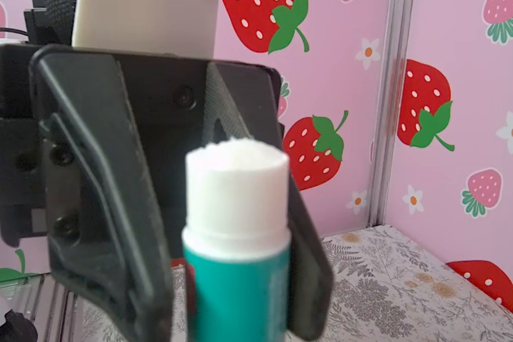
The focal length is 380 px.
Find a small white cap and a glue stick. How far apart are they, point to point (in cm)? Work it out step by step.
Small white cap: at (237, 171), depth ≈ 6.4 cm
Glue stick: at (237, 237), depth ≈ 6.6 cm
Offset in the image plane ≈ 1.1 cm
Depth offset = 6.6 - 6.4 = 0.2 cm
Straight-line distance = sqrt(offset in the image plane^2 + depth offset^2) = sqrt(1.1^2 + 0.2^2) = 1.1 cm
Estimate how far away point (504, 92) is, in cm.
63.5
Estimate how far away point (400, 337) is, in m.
0.612
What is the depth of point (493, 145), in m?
0.667
